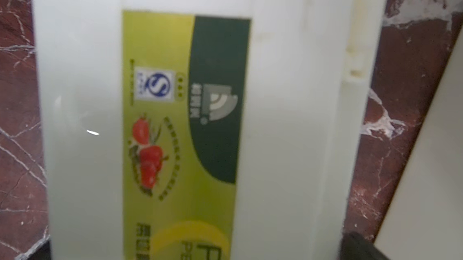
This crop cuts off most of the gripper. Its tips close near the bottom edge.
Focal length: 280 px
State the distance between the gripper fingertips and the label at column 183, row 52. 2.6 in
